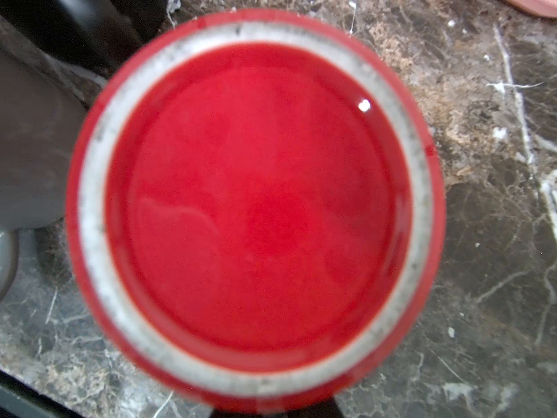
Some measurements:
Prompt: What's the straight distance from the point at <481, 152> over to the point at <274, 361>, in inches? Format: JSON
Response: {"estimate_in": 6.3}

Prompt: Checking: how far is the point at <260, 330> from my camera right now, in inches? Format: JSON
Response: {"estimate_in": 2.7}

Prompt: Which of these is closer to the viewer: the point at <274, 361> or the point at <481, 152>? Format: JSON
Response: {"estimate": "point at <274, 361>"}

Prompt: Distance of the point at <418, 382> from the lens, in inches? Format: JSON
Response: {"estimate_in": 5.2}

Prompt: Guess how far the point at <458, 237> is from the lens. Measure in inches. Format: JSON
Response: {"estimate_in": 5.4}

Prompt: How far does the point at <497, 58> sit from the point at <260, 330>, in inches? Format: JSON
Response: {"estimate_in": 7.7}

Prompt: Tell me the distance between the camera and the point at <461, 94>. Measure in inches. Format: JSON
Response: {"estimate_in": 5.5}

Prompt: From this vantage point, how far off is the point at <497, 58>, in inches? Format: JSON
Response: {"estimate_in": 5.6}

